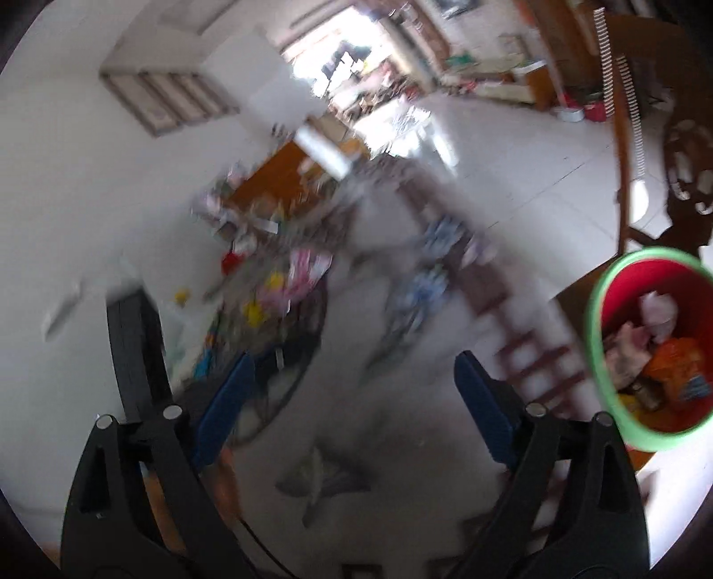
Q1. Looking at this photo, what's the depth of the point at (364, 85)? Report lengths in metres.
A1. 4.20 meters

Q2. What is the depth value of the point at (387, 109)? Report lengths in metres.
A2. 4.20 meters

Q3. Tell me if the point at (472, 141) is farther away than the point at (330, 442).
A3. yes

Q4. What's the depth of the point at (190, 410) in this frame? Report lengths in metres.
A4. 0.07 meters

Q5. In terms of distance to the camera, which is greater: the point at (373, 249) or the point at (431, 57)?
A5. the point at (431, 57)

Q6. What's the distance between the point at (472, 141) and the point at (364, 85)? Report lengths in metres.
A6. 3.42 meters

